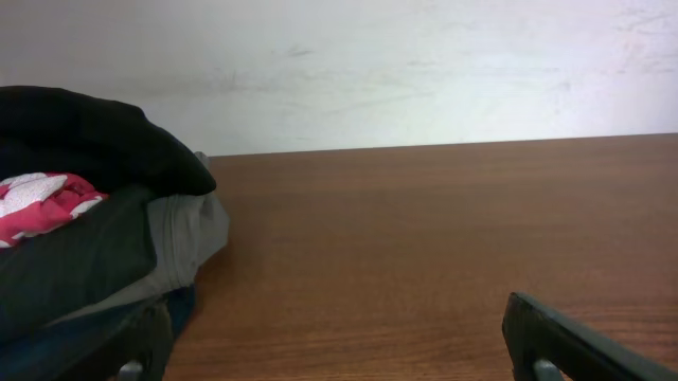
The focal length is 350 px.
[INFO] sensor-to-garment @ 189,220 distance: 0.32m
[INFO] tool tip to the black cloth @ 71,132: 0.28m
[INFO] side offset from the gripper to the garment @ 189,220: 0.14m to the left
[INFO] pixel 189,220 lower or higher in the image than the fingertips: higher
